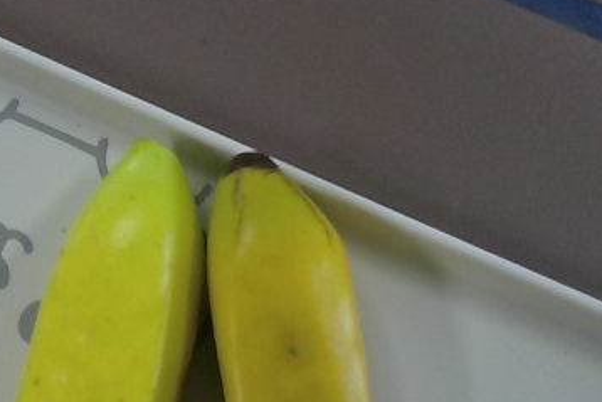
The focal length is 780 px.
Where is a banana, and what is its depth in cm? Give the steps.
Pixel: (281, 288)
Edge pixels: (220, 365), (361, 345)
Size in pixels = sqrt((361 - 220)^2 + (365 - 345)^2) = 142 px
Physical size ≈ 3.0 cm
Distance = focal length * physical size / size in pixels = 780 * 3.0 / 142 = 16.5 cm
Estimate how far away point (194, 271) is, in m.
0.173
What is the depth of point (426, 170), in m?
0.202
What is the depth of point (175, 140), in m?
0.197
